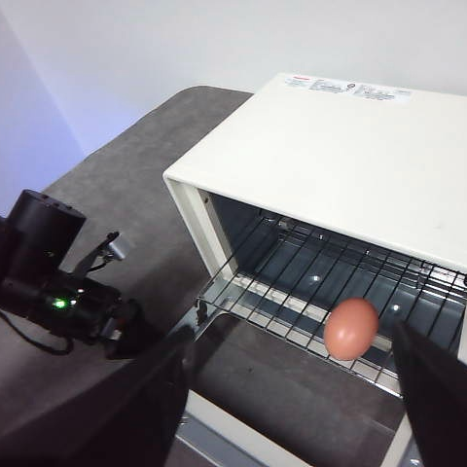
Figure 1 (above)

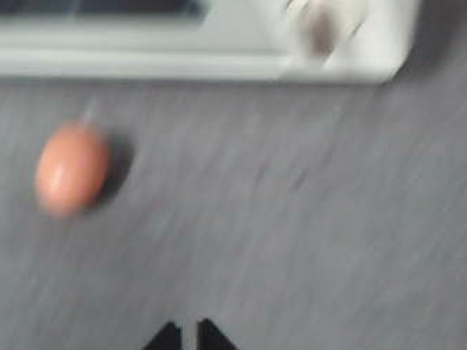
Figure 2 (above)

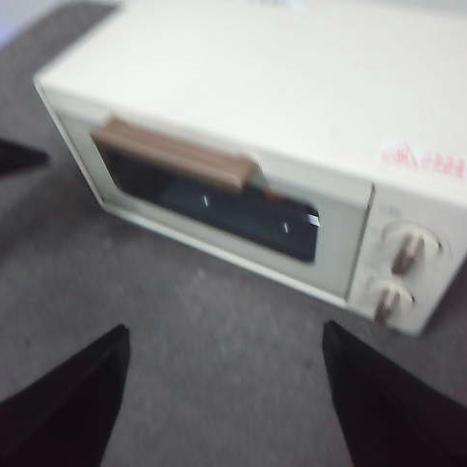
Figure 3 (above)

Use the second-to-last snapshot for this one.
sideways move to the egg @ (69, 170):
0.07 meters to the left
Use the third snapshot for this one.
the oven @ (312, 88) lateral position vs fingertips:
0.07 meters to the right
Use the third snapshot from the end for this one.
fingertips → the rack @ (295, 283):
0.40 meters
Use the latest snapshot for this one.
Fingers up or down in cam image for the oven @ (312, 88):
up
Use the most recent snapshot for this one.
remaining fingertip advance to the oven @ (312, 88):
0.24 meters
